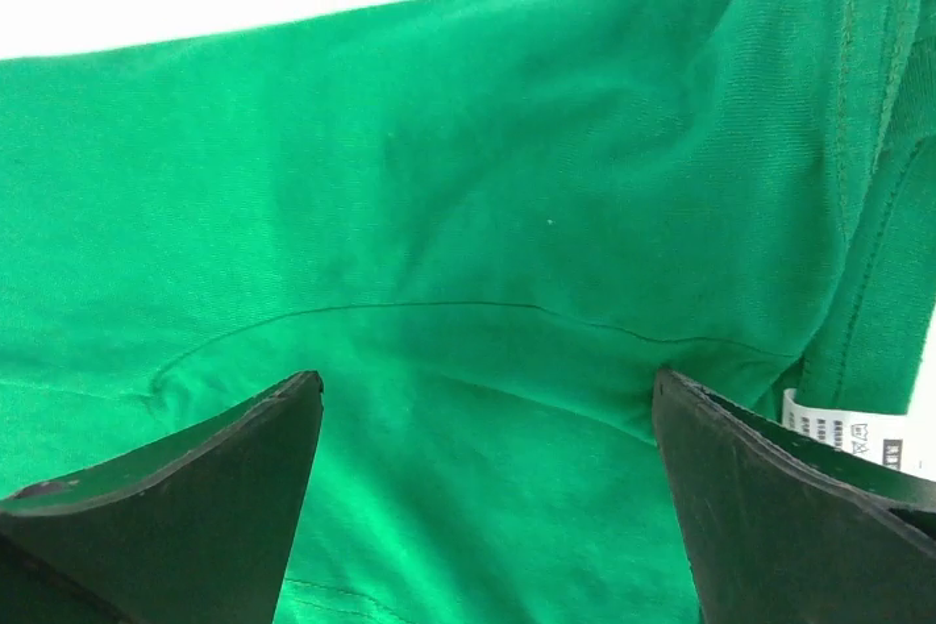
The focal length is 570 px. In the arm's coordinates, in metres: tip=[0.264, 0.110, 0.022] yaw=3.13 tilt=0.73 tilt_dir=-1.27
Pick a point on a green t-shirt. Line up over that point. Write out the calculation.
Green t-shirt: pixel (479, 204)
Spot straight below the gripper: (497, 371)
Error right in the picture ≈ -0.006 m
Error up in the picture ≈ 0.046 m
Picture right, in the arm's axes = (cos(yaw), sin(yaw)) = (cos(3.13), sin(3.13)) = (-1.000, 0.012)
Picture up, in the arm's axes = (-sin(yaw), cos(yaw)) = (-0.012, -1.000)
Move = error right · picture right + error up · picture up = -0.006 · (-1.000, 0.012) + 0.046 · (-0.012, -1.000) = (0.005, -0.046) m
Goal = tip + move = (0.264, 0.110) + (0.005, -0.046) = (0.269, 0.064) m
Length of the move = √(0.005² + (-0.046)²) = 0.046 m
Lined up already (within 0.02 m)? 0.046 ≥ 0.02, so no
